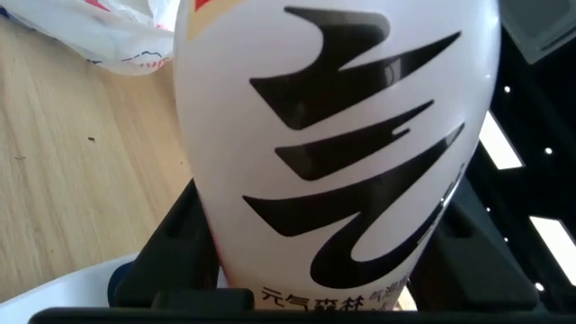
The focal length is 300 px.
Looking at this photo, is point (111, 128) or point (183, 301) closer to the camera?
point (183, 301)

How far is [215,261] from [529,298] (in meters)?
0.078

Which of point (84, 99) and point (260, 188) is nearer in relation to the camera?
point (260, 188)

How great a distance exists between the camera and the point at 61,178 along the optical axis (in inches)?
6.87

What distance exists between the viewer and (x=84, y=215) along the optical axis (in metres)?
0.176

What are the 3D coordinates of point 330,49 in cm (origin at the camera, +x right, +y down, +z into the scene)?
(0.7, -1.9, 4.9)

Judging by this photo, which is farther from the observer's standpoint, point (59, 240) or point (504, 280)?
point (59, 240)

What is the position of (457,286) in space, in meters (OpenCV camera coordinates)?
(0.039, 0.029, 0.066)

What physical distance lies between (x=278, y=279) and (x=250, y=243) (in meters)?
0.013

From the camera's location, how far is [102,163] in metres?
0.214

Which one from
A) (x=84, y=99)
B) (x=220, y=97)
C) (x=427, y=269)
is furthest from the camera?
(x=84, y=99)

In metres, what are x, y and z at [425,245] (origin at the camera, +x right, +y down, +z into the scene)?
(0.036, 0.022, 0.076)

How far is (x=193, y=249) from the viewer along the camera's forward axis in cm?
7.6

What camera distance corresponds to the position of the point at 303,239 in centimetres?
6.5

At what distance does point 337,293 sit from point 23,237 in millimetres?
153

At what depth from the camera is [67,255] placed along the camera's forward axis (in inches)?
6.06

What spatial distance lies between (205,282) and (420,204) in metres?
0.058

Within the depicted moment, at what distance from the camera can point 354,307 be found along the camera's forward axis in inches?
3.06

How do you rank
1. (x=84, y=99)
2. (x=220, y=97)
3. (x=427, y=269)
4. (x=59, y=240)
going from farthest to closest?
(x=84, y=99) → (x=59, y=240) → (x=427, y=269) → (x=220, y=97)

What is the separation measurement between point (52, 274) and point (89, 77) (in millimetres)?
181

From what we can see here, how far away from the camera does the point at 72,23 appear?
20.5 centimetres

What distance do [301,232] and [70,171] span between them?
0.184 meters

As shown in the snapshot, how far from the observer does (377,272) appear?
2.81 inches
